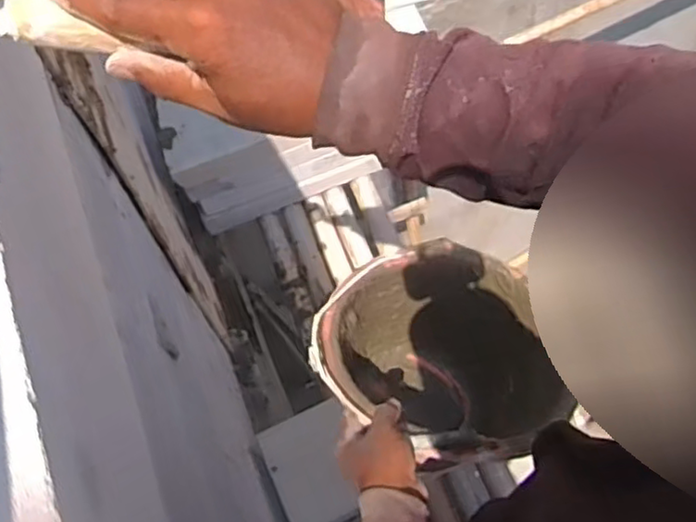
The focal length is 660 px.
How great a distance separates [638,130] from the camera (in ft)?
1.07

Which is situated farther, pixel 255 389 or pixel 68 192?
pixel 255 389

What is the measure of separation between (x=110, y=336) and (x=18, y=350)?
193 mm

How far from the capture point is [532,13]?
82.16 inches

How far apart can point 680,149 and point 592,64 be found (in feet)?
0.20

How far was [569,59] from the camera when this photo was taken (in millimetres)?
325

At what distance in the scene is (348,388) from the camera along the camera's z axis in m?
0.70

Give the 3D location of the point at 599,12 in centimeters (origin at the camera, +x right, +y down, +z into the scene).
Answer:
(74.9, -74.1, 198.2)

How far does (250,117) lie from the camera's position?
1.086 ft

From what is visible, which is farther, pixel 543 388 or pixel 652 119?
pixel 543 388

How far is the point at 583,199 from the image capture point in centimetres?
35.1

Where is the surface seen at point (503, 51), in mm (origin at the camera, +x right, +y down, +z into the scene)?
(77, -104, 330)

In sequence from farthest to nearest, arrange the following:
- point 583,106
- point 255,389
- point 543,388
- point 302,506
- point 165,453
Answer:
point 255,389 → point 302,506 → point 543,388 → point 165,453 → point 583,106

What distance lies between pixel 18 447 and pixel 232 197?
124.4 centimetres

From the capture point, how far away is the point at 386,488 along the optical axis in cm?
59.0

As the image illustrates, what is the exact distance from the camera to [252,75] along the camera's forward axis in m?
0.31

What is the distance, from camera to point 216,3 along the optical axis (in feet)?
0.98

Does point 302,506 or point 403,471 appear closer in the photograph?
point 403,471

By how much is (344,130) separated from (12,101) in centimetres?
25.8

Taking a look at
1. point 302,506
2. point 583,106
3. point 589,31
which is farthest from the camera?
point 589,31

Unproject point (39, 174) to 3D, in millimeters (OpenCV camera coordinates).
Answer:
(-213, -60, 459)

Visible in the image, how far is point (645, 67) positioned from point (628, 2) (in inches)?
77.38

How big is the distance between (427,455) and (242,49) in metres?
0.49
